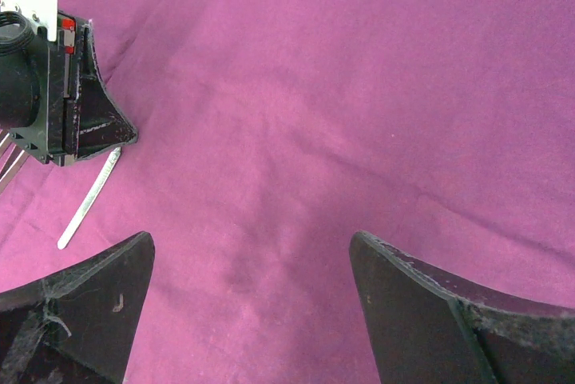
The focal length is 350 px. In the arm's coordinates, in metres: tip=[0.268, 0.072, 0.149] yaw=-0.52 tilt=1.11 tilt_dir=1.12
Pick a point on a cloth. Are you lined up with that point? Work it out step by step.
Cloth: pixel (340, 116)
Where the gripper would land, going straight down: (280, 256)
Offset right in the picture ≈ 0.056 m
Offset up in the picture ≈ 0.119 m
Picture right, in the arm's axes = (cos(yaw), sin(yaw)) = (cos(-0.52), sin(-0.52)) = (0.868, -0.497)
Picture up, in the arm's axes = (-sin(yaw), cos(yaw)) = (0.497, 0.868)
Move = offset right × picture right + offset up × picture up = 0.056 × (0.868, -0.497) + 0.119 × (0.497, 0.868) = (0.108, 0.075) m
Target = tip + move = (0.268, 0.072) + (0.108, 0.075) = (0.376, 0.147) m
Distance to move = √(0.108² + 0.075²) = 0.131 m
Lined up (within 0.02 m)? 0.131 ≥ 0.02, so no
